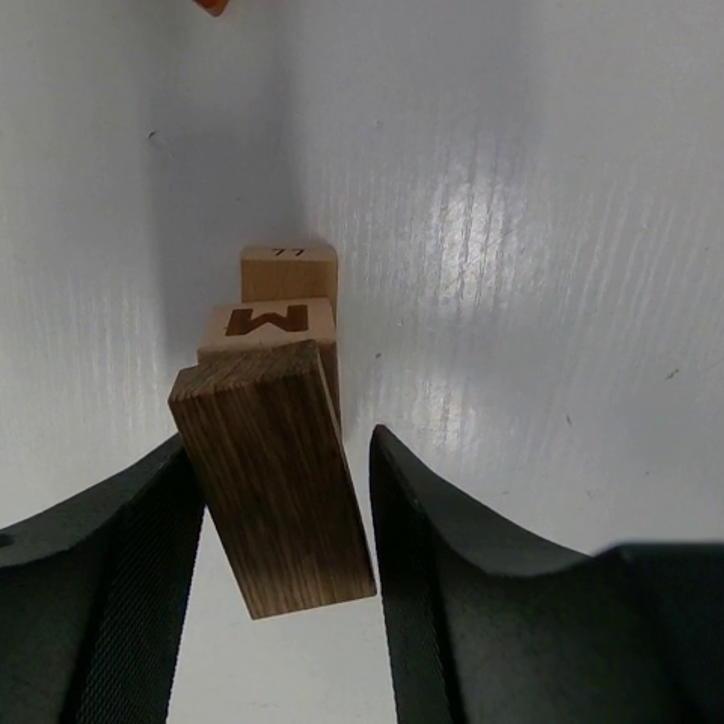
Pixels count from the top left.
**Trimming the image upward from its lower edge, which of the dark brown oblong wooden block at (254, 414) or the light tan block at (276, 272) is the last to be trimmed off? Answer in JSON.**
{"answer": "the light tan block"}

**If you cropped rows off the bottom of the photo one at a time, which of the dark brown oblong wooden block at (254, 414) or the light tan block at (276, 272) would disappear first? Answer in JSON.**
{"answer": "the dark brown oblong wooden block"}

